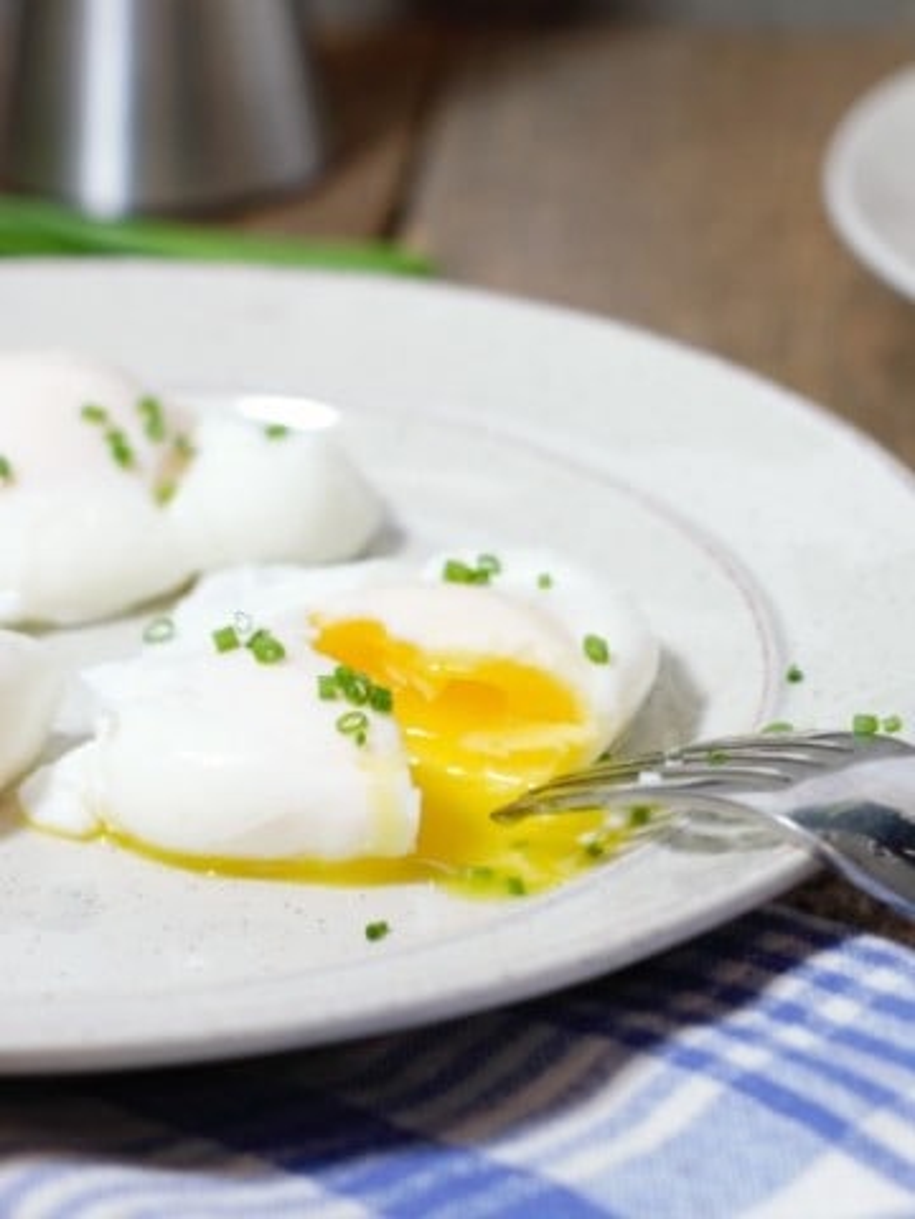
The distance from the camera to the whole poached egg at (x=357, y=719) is 52 centimetres.
